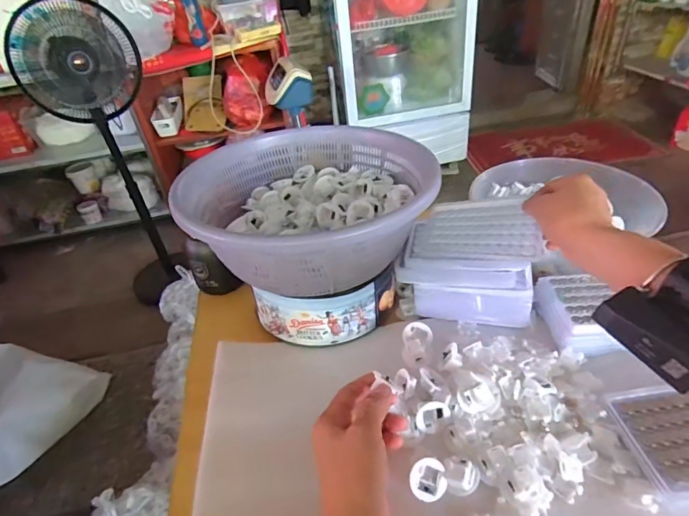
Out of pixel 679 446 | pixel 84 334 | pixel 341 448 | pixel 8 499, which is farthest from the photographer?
pixel 84 334

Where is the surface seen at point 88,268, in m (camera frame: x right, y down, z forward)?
(-0.915, 0.037, 1.540)

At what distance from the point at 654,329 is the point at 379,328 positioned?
0.983ft

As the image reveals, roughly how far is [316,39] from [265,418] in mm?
2233

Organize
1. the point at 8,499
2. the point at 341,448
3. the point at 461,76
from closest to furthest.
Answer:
the point at 341,448 → the point at 8,499 → the point at 461,76

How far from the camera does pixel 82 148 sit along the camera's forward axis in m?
2.04

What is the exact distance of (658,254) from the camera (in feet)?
1.05

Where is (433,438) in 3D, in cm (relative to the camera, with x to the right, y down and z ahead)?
(8.3, 16.9, 40.3)

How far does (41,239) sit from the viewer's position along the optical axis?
6.207 feet

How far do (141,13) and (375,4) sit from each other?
928 mm

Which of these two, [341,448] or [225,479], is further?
[225,479]

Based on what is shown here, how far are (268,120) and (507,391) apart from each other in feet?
5.39

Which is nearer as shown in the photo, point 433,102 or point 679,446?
point 679,446

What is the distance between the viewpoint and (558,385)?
43.1 cm

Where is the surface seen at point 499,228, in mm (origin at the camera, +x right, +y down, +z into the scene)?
(174, -33, 483)

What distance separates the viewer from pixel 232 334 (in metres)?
0.54

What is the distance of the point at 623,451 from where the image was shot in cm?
37.1

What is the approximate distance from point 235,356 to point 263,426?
82 mm

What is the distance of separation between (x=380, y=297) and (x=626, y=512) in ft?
0.96

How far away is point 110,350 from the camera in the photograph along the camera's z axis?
5.032ft

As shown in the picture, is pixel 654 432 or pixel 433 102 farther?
pixel 433 102

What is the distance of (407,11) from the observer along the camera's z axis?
6.095 ft

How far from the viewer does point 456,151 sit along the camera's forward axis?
225.4 centimetres
